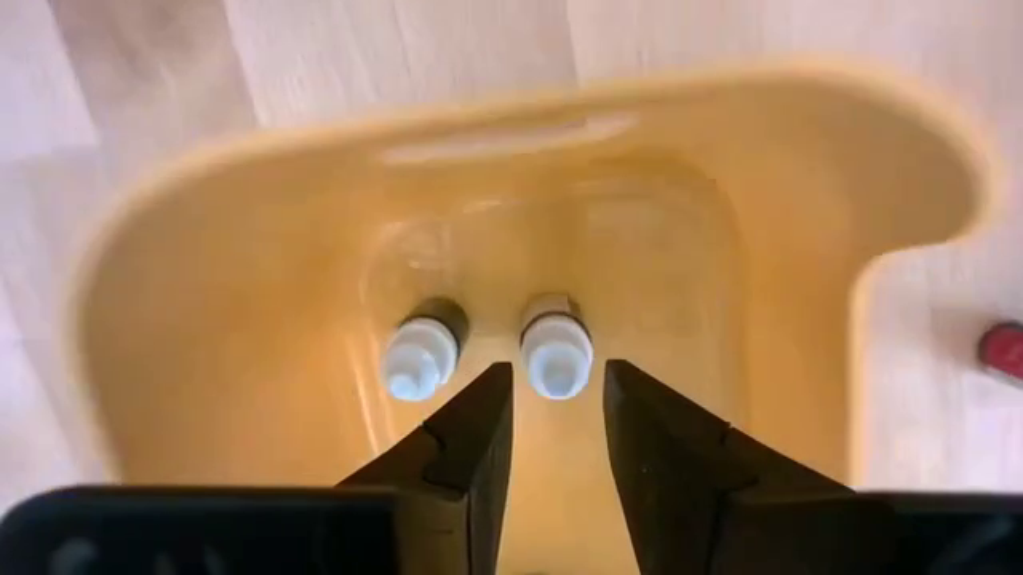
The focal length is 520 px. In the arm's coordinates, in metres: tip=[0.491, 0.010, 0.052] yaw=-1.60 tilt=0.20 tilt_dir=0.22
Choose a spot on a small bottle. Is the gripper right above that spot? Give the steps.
Small bottle: pixel (427, 341)
Going straight down, the gripper lands at: (562, 371)
Offset right in the picture: about -0.032 m
Offset up in the picture: about 0.006 m
Picture right, in the arm's axes = (cos(yaw), sin(yaw)) = (cos(-1.60), sin(-1.60)) = (-0.029, -1.000)
Picture up, in the arm's axes = (-sin(yaw), cos(yaw)) = (1.000, -0.029)
Move = offset right * picture right + offset up * picture up = -0.032 * (-0.029, -1.000) + 0.006 * (1.000, -0.029) = (0.007, 0.032) m
Goal = tip + move = (0.491, 0.010) + (0.007, 0.032) = (0.498, 0.042) m
Length of the move = sqrt(0.007^2 + 0.032^2) = 0.033 m
Lined up (within 0.02 m)? 0.033 >= 0.02, so no
